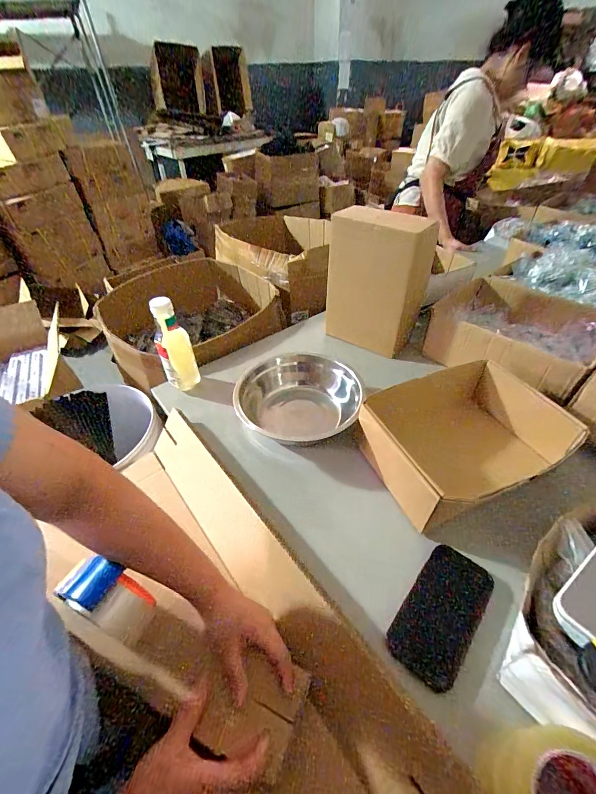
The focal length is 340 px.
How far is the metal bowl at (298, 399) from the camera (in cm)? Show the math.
Endpoints: (232, 398), (364, 398)
Real size ≈ 26.9 cm
Size in pixels = 364 − 232 = 132 px
Distance = focal length × real size / size in pixels = 340 × 26.9 / 132 = 69.3 cm
